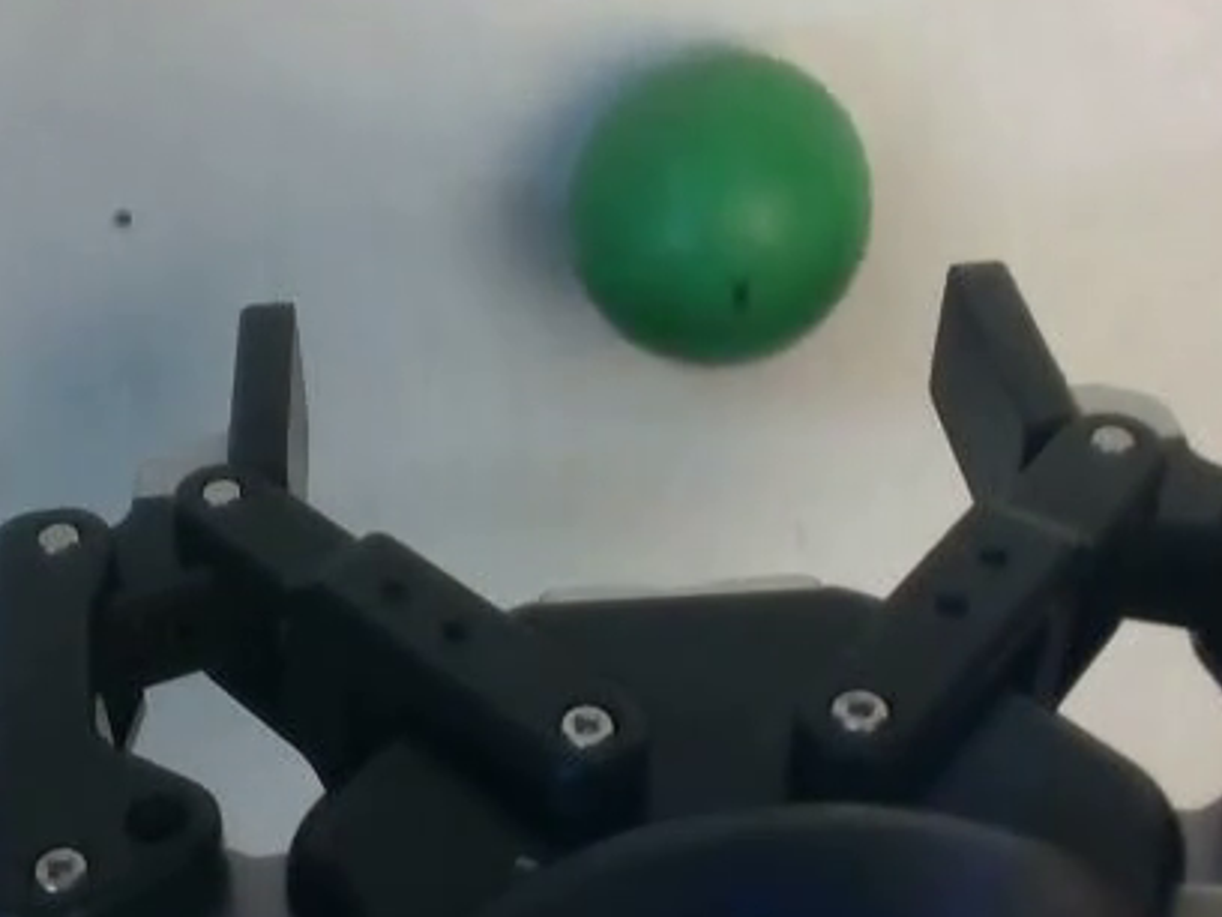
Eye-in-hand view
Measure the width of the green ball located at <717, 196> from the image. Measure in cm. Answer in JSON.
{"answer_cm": 4.1}
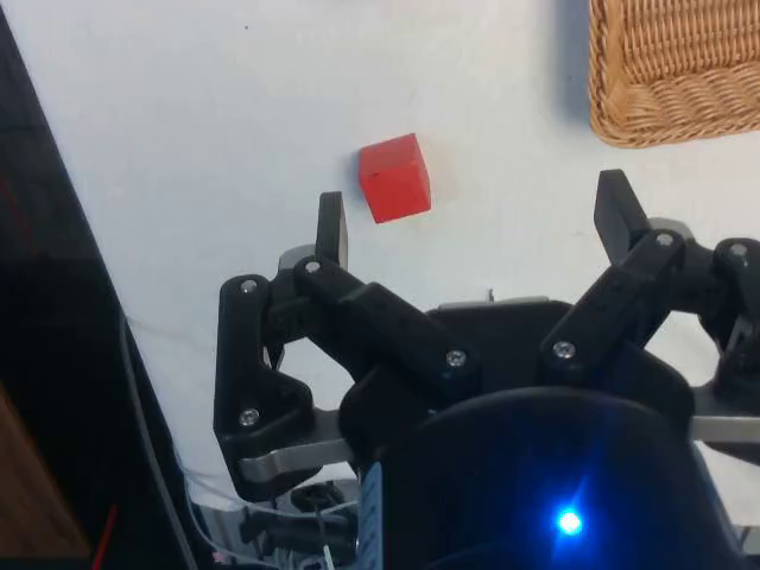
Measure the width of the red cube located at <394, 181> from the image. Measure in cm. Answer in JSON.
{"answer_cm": 5.4}
